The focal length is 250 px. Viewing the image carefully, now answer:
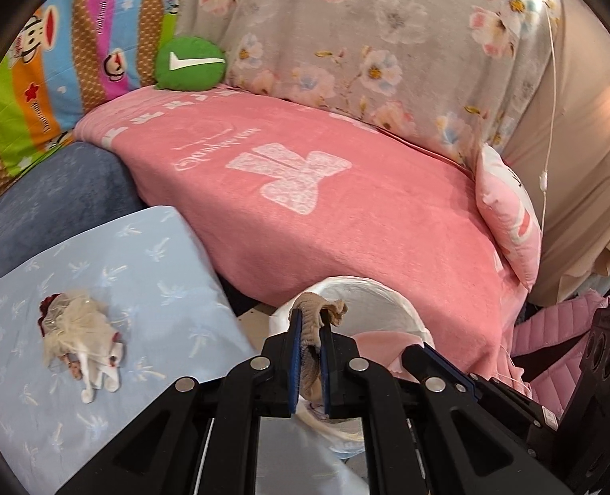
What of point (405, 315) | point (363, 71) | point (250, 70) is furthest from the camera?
point (250, 70)

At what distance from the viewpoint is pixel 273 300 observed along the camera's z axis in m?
0.51

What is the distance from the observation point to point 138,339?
25.7 cm

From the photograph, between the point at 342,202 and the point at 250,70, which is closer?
the point at 342,202

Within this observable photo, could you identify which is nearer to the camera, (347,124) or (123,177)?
(123,177)

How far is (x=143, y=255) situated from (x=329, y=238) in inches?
12.44

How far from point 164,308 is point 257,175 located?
0.999ft

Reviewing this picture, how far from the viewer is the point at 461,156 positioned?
759 millimetres

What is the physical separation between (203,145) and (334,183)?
329 mm

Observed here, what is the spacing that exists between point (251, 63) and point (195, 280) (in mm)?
986

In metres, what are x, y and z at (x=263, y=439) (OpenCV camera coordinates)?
(-0.049, 0.219, 0.215)

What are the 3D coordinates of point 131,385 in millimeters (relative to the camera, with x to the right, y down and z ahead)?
(-218, 169, 213)

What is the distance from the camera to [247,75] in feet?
2.92

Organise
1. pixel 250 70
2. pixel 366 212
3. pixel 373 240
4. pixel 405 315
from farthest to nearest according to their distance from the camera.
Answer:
pixel 250 70 → pixel 366 212 → pixel 373 240 → pixel 405 315

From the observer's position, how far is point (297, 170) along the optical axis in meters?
0.52

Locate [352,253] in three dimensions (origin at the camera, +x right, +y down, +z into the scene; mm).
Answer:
(78, 10, 397)

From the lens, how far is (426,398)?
5.7cm

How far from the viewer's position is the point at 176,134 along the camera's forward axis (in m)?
0.55

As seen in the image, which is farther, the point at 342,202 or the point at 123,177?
the point at 123,177

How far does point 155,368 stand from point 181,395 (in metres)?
0.26

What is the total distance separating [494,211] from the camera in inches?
18.95

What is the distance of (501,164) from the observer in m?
0.56

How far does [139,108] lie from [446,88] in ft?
3.61
